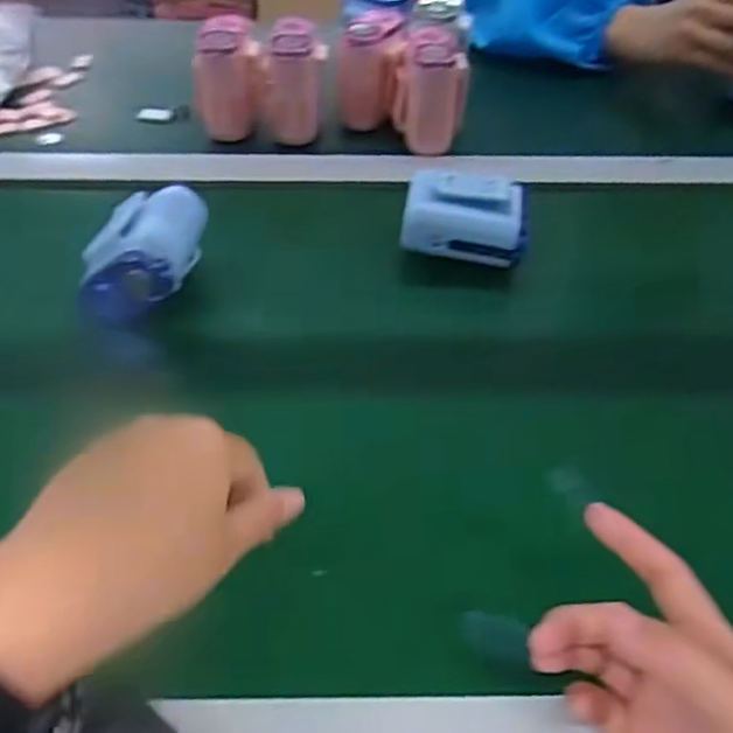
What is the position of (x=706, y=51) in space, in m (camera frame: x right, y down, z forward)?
(0.313, -0.290, 0.686)

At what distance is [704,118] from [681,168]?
22.5 cm

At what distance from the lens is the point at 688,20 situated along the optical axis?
67.8cm

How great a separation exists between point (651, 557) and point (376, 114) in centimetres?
48.4

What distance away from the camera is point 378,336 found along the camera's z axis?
585mm

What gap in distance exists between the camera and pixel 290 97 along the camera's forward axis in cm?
62.5

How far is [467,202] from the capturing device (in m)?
0.51

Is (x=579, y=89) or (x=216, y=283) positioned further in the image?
(x=579, y=89)

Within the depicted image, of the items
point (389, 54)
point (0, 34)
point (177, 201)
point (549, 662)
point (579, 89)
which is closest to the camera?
point (549, 662)

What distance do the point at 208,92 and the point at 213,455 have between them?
46.3 centimetres

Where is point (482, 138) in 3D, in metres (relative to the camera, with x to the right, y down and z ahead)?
(0.150, -0.295, 0.964)

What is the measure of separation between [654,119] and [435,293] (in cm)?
44.3

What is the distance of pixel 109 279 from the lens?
0.46 meters

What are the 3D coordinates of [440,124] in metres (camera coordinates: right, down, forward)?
(0.063, -0.205, 0.630)

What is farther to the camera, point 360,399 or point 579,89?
point 579,89

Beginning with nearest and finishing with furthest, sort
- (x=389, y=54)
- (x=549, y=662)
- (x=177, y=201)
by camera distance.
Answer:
1. (x=549, y=662)
2. (x=177, y=201)
3. (x=389, y=54)

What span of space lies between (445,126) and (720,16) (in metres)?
0.27

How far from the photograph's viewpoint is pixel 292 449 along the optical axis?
58.4 cm

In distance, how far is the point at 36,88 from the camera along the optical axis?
722mm

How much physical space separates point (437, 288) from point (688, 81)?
1.497ft

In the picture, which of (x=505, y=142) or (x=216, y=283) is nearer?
(x=216, y=283)

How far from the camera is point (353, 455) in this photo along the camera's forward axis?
1.912 ft

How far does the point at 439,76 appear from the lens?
601 millimetres
